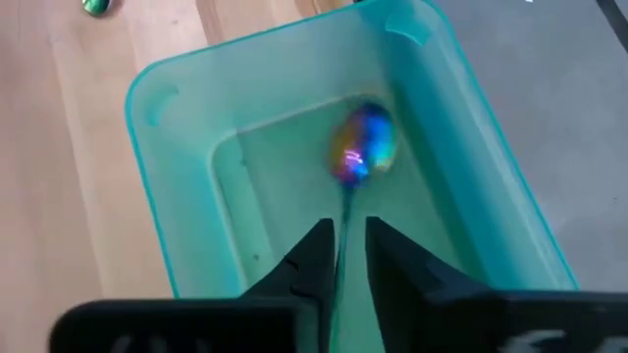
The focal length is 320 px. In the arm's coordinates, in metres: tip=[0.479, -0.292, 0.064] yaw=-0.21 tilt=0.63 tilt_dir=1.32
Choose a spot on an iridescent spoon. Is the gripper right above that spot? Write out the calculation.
Iridescent spoon: pixel (363, 148)
Spot straight below the gripper: (335, 242)
Error right in the image: about 0.015 m
Error up in the image: about 0.047 m
Image right, in the arm's axes = (cos(yaw), sin(yaw)) = (cos(-0.21), sin(-0.21)) = (0.978, -0.208)
Image up, in the arm's axes = (-sin(yaw), cos(yaw)) = (0.208, 0.978)
Move = error right * image right + error up * image up = 0.015 * (0.978, -0.208) + 0.047 * (0.208, 0.978) = (0.024, 0.043) m
New position = tip + move = (0.479, -0.292) + (0.024, 0.043) = (0.503, -0.249) m
Length of the move = sqrt(0.024^2 + 0.043^2) = 0.049 m
Lined up (within 0.02 m)? 0.049 >= 0.02, so no
